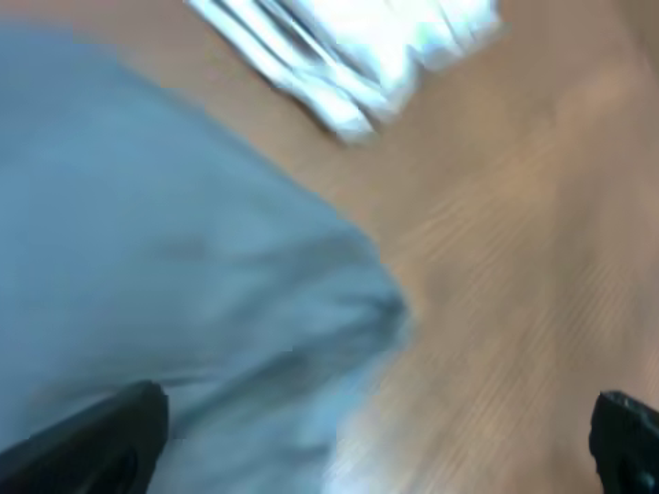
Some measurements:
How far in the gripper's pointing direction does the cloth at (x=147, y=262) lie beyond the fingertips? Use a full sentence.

Only counting the approach direction, the cloth at (x=147, y=262) is forward of the fingertip plane by 20.7 centimeters.

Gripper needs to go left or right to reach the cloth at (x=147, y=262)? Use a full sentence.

Aligning the TCP with the cloth at (x=147, y=262) requires a shift to the left.

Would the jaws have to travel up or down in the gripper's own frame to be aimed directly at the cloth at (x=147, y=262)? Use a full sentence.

In gripper coordinates, the vertical direction toward the cloth at (x=147, y=262) is down.

